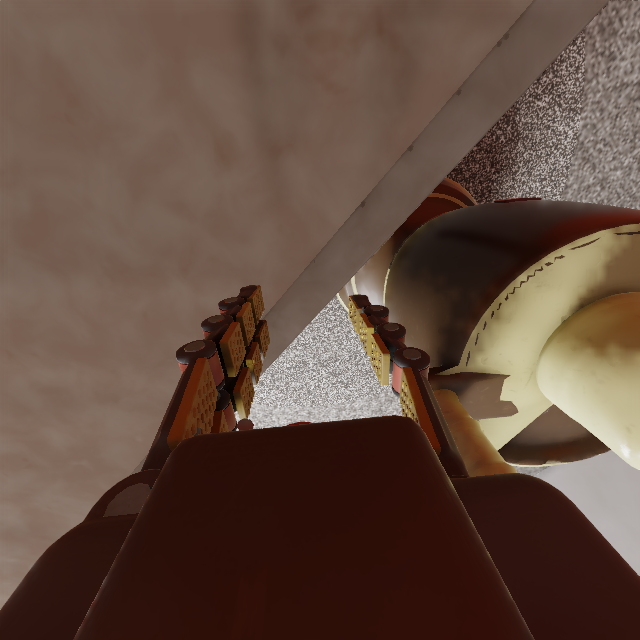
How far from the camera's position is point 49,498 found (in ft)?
1.065

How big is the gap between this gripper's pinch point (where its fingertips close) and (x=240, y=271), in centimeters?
8.9

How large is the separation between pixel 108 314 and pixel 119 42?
18.9 centimetres

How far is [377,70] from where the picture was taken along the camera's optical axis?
0.555ft

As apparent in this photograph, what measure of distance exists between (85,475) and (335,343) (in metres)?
0.922

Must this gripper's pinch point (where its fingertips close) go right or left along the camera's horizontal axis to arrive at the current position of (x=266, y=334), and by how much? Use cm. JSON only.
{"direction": "left", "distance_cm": 3.0}

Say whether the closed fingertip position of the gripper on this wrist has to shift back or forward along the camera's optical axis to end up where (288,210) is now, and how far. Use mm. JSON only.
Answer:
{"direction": "forward", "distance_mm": 33}

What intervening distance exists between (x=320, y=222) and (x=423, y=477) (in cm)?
20.4

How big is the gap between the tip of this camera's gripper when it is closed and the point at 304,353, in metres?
1.017

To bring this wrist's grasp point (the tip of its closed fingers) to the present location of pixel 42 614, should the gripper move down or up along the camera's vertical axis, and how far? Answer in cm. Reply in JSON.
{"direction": "down", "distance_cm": 3.7}

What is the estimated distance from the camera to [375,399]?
131.5 cm

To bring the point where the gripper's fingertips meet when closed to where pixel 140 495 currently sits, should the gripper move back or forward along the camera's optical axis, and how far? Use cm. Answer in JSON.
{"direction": "back", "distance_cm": 11.9}

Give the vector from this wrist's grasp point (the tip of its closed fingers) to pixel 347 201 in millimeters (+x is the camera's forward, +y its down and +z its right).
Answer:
(33, -94, 29)

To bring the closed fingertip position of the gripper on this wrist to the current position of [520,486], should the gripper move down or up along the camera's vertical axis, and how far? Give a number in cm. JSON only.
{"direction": "down", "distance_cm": 2.7}

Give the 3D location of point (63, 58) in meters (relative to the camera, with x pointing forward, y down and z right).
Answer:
(0.158, -0.159, -0.156)

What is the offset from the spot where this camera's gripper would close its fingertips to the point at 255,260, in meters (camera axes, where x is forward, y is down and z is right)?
(0.047, -0.051, -0.046)

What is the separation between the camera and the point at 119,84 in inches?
6.47

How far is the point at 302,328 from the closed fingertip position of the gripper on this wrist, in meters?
0.077

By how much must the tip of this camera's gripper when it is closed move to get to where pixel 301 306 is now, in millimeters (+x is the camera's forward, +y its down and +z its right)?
(66, -14, -9)

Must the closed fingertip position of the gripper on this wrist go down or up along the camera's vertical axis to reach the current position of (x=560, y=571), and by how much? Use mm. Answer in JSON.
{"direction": "down", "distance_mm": 31}
